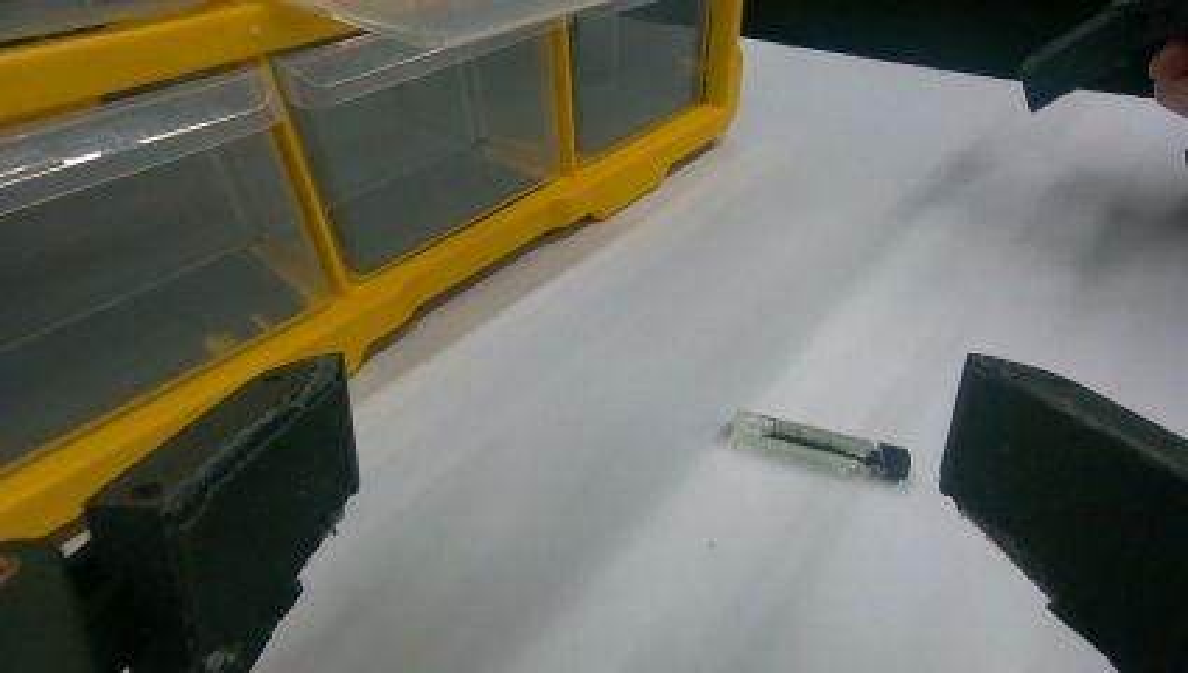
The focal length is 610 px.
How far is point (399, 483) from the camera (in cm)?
19.1
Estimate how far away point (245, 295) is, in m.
0.195
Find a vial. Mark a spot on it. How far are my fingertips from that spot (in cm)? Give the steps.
Where the fingertips would meet: pixel (645, 377), depth ≈ 11.4 cm
Vial: pixel (819, 444), depth ≈ 19.0 cm
Forward = object depth - fingertip depth = 19.0 - 11.4 = 7.6 cm
Right of the fingertips ≈ 6.1 cm
Down from the fingertips ≈ 2.6 cm
Straight-line distance = √(forward² + right² + down²) = √(7.6² + 6.1² + 2.6²) = 10.1 cm
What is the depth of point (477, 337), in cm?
24.1
